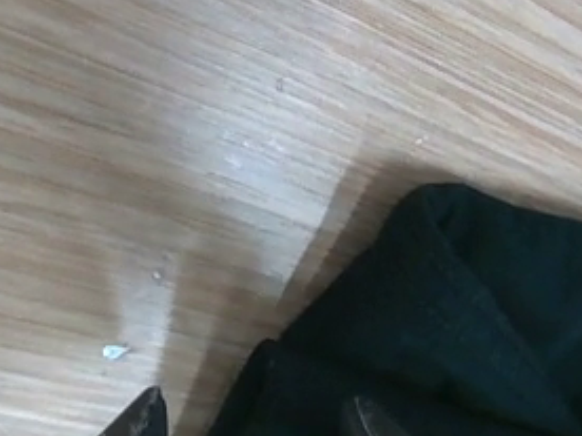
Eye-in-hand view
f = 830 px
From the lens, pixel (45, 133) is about 13.8 centimeters away.
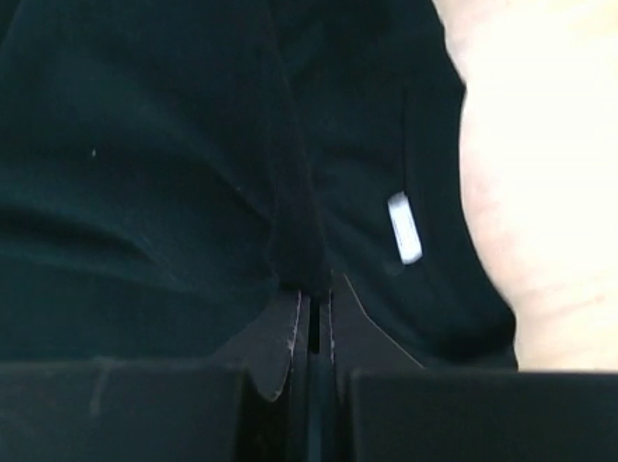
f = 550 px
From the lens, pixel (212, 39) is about 23.7 centimeters away.
